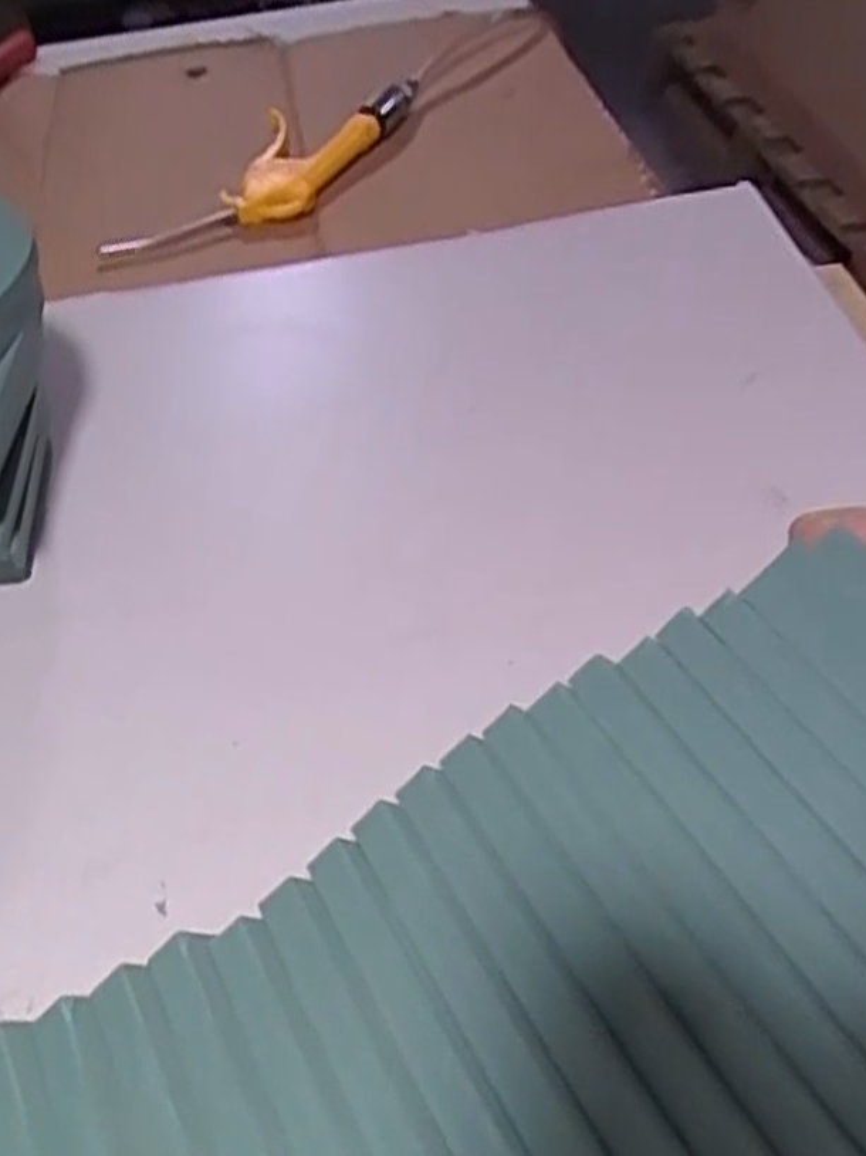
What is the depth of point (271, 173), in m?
0.767
